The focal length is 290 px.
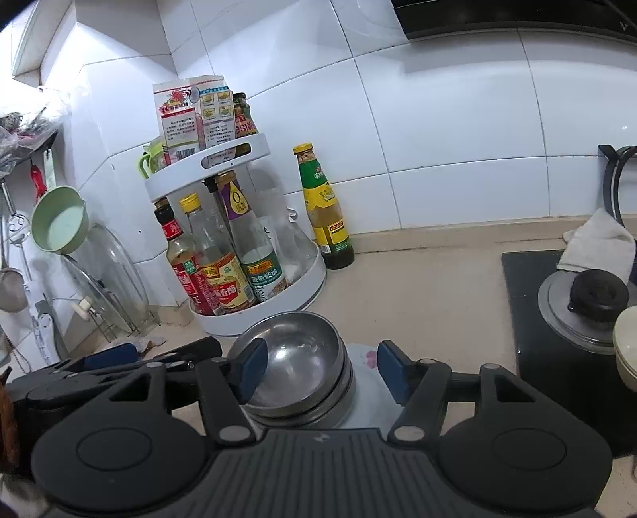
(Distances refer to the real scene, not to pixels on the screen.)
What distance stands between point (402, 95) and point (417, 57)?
8.6cm

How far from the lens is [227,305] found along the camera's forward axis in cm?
49.7

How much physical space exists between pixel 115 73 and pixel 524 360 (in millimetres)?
937

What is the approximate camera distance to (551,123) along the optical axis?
0.377 meters

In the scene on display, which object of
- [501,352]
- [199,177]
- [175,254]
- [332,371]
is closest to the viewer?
[332,371]

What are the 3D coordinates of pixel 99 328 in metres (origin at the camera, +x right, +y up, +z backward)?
(-0.615, -0.147, -0.667)

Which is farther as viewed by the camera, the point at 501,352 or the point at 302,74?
the point at 302,74

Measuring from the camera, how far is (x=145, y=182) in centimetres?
44.1

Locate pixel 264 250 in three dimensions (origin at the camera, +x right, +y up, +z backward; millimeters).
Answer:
(-90, 42, -495)

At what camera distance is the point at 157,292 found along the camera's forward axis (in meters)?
0.643

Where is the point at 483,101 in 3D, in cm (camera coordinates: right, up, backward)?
(30.4, 32.1, -41.9)

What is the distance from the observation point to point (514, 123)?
414mm

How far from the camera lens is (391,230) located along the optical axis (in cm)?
63.4

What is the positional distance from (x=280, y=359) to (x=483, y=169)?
0.499 meters

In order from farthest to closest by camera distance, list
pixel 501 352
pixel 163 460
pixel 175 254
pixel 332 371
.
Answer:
pixel 175 254
pixel 501 352
pixel 332 371
pixel 163 460

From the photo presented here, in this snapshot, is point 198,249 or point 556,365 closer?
point 556,365

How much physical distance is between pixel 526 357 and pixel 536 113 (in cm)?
43.9

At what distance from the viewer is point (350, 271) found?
2.032ft

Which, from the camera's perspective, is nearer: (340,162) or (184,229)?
(184,229)

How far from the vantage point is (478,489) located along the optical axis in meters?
0.037

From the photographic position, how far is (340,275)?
61.7cm

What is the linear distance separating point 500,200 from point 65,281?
1060 mm

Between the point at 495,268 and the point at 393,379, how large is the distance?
45.6 centimetres
